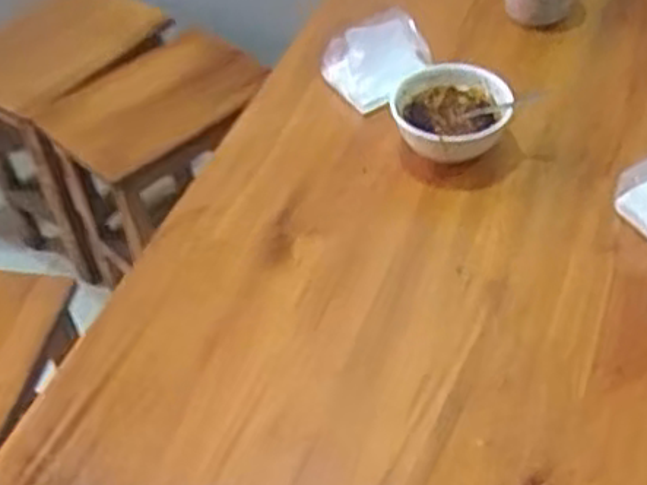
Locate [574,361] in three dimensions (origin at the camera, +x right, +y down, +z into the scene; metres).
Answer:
(0.201, 0.095, 0.746)

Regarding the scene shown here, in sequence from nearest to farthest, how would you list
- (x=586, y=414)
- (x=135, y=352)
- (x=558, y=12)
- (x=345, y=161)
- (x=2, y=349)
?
(x=586, y=414)
(x=135, y=352)
(x=345, y=161)
(x=558, y=12)
(x=2, y=349)

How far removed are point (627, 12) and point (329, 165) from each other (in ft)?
1.32

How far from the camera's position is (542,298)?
796 mm

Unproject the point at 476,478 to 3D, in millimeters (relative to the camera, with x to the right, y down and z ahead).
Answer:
(111, 170, 679)

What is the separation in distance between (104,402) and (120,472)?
0.07 m

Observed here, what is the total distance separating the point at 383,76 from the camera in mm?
967

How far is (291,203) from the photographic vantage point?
88.7 cm

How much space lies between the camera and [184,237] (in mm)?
892

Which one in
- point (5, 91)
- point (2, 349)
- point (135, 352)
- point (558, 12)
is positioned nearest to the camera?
point (135, 352)

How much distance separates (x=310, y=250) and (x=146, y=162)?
0.62 meters

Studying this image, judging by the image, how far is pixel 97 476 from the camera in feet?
2.36

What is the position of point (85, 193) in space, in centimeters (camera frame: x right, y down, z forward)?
(-41.0, -8.5, 166.7)

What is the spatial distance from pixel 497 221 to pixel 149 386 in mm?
337

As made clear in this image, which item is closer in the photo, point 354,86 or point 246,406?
point 246,406

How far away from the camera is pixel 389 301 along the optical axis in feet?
2.65

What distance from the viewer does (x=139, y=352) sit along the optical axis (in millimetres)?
791

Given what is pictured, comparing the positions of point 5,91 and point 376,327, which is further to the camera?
point 5,91

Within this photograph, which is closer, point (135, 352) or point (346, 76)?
point (135, 352)

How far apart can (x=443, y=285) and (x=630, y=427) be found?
7.83 inches

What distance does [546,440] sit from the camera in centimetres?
69.7

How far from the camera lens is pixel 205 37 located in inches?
61.51

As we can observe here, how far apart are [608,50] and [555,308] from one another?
1.198 feet
